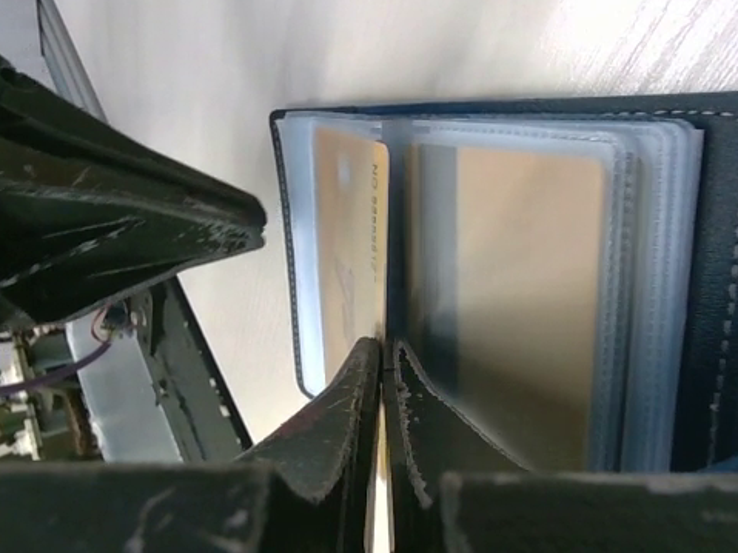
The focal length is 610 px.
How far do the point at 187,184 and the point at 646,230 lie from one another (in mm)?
140

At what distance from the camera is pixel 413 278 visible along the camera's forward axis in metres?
0.144

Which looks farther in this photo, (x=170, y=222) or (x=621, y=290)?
(x=170, y=222)

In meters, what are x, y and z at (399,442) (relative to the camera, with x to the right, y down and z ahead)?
(0.004, 0.023, 0.085)

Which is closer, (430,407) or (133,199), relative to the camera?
(430,407)

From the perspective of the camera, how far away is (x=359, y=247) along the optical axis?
0.153 m

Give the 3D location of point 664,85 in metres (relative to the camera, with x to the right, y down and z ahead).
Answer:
(0.048, -0.031, 0.094)

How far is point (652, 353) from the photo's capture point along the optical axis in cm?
9.6

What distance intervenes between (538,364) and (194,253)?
124mm

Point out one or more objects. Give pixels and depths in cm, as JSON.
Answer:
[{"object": "gold-faced plastic credit card", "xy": [350, 241], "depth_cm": 15.8}]

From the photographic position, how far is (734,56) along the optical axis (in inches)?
3.31

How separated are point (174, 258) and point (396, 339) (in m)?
0.089

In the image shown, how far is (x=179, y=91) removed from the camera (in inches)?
11.75

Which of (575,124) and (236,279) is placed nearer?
(575,124)

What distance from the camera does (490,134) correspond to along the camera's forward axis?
0.115 meters

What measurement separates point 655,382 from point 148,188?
0.147 metres

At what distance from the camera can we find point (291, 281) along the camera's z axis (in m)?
0.205

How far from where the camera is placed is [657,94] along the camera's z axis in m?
0.095
